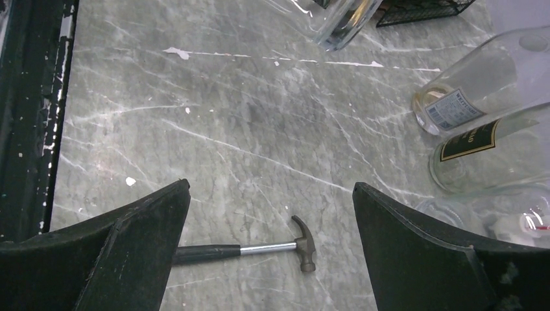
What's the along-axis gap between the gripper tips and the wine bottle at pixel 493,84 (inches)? 7.7
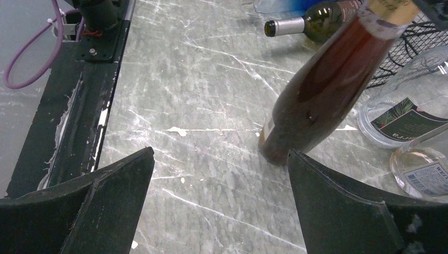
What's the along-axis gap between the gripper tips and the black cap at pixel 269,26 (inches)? 12.6
